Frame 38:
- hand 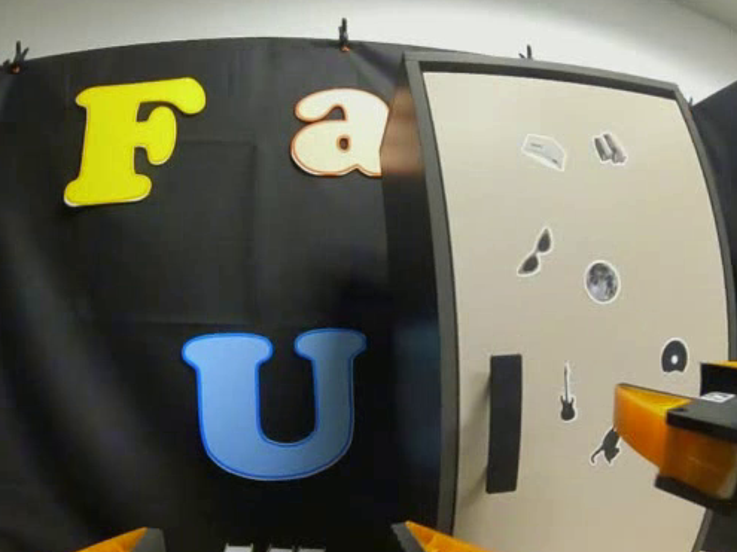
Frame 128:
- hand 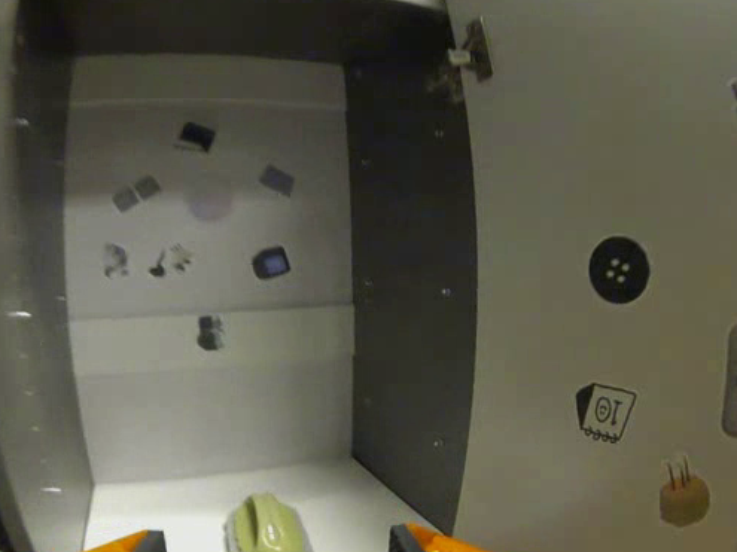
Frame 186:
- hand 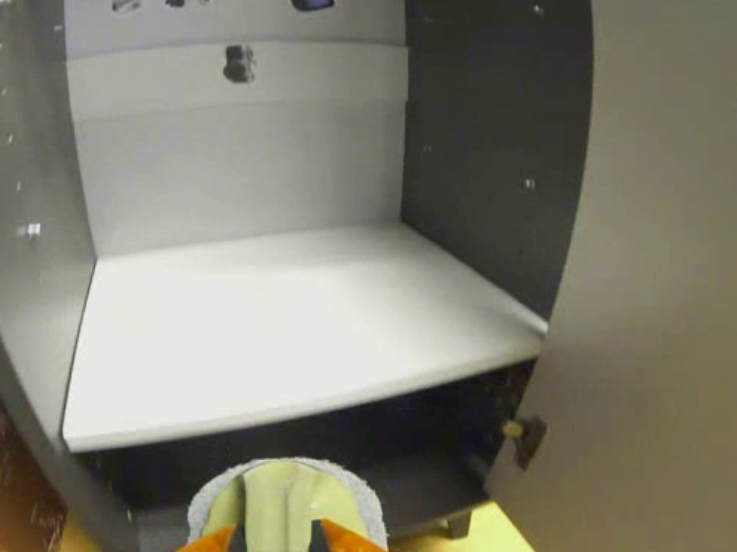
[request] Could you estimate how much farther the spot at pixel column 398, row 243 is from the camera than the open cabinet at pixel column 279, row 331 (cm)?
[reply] about 18.1 cm
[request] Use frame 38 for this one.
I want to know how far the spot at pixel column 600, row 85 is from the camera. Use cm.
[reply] about 48.4 cm
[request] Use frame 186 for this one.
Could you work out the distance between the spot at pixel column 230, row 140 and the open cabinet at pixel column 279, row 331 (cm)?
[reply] about 25.1 cm
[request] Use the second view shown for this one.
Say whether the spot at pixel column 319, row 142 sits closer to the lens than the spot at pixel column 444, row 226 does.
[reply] no
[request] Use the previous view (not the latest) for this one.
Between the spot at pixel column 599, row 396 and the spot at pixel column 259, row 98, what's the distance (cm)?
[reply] about 53.7 cm
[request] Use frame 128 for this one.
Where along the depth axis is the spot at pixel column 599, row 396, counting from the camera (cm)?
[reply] about 25.5 cm
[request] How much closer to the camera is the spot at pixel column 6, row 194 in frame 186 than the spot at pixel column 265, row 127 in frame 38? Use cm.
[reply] 67.4 cm
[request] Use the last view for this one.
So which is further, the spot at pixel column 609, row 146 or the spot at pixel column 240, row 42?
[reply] the spot at pixel column 240, row 42
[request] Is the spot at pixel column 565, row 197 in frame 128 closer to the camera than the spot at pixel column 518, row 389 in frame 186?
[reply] yes
